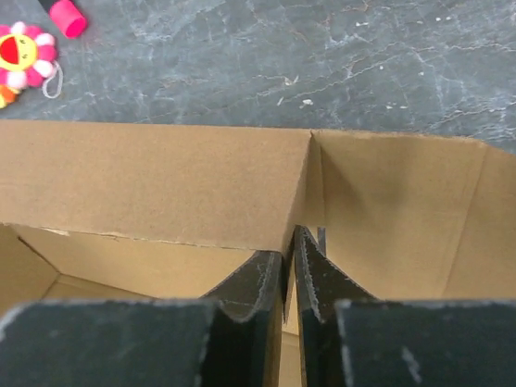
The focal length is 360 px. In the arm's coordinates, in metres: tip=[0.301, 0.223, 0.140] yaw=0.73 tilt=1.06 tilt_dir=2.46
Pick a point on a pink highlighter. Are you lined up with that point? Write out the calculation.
Pink highlighter: pixel (65, 14)
Going straight down, the gripper lands at: (290, 234)
Offset right in the picture ≈ -0.261 m
Offset up in the picture ≈ 0.223 m
Picture right, in the arm's axes = (cos(yaw), sin(yaw)) = (cos(0.73), sin(0.73)) = (0.745, 0.667)
Picture up, in the arm's axes = (-sin(yaw), cos(yaw)) = (-0.667, 0.745)
Move = offset right × picture right + offset up × picture up = -0.261 × (0.745, 0.667) + 0.223 × (-0.667, 0.745) = (-0.343, -0.008) m
Goal = tip + move = (0.301, 0.223) + (-0.343, -0.008) = (-0.042, 0.215) m
Length of the move = √((-0.343)² + (-0.008)²) = 0.343 m
Lined up (within 0.02 m)? 0.343 ≥ 0.02, so no
